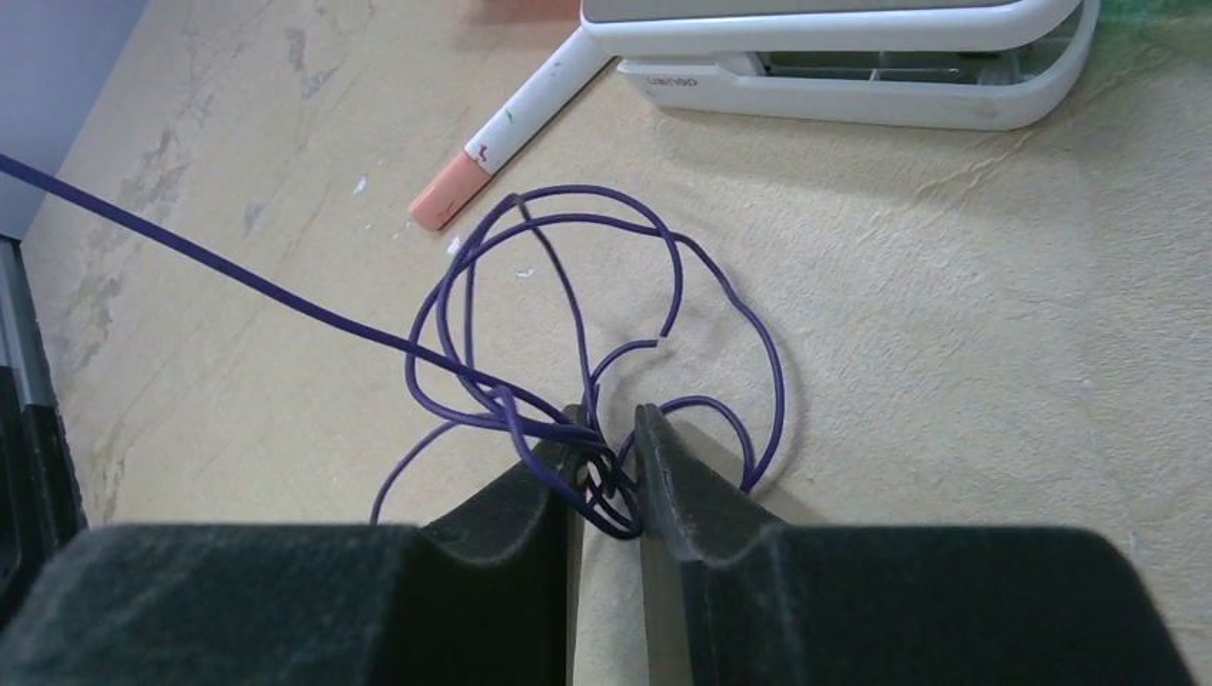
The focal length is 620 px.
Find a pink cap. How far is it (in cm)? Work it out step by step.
Position in the image: (452, 189)
Endpoints: (420, 223), (477, 163)
Apparent size = sqrt((477 - 420)^2 + (223 - 163)^2) = 83 px
True size: about 2.9 cm
Distance = focal length * true size / apparent size = 620 * 2.9 / 83 = 21.7 cm
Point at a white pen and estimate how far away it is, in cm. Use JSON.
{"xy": [578, 60], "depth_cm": 18.9}
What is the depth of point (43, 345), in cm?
41.6
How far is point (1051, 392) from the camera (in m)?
0.11
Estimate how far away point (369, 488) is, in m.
0.20
